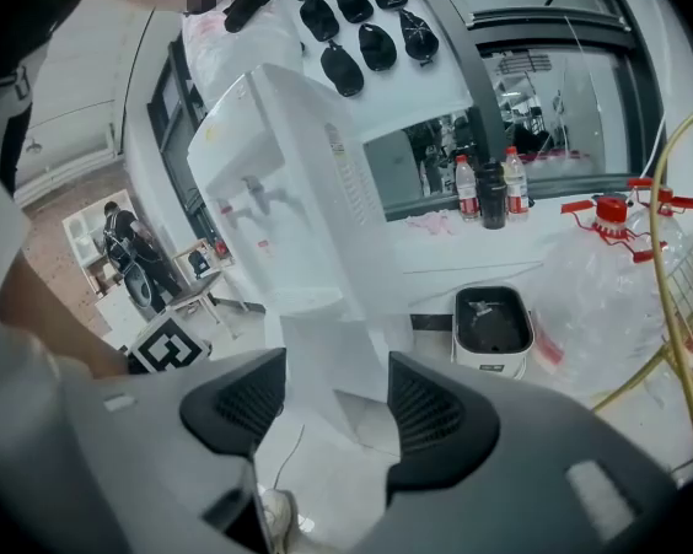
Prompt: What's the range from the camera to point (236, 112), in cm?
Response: 19.4cm

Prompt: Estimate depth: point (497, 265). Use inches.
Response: 19.4in

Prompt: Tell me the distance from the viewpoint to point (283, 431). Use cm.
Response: 54.8cm

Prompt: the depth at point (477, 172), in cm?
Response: 44.0cm

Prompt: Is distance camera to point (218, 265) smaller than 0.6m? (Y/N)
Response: N

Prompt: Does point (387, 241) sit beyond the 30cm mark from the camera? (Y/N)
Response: Y

